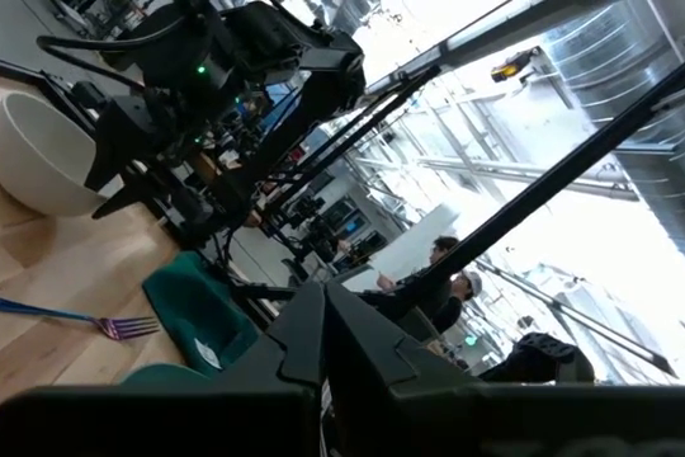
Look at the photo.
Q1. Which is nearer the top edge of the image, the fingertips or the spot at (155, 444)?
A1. the fingertips

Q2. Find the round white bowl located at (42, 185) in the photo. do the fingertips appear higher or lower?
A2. lower

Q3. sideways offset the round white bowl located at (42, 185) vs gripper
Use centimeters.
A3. left 25.8

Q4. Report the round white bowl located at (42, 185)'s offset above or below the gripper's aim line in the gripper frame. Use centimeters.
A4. down 3.9

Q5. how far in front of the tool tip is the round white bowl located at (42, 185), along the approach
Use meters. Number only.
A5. 0.297

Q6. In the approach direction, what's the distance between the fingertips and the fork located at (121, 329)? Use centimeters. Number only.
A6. 27.3

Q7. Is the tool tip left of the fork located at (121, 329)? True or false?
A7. false

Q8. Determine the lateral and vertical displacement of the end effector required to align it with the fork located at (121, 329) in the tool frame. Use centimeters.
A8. left 19.1 and down 18.8

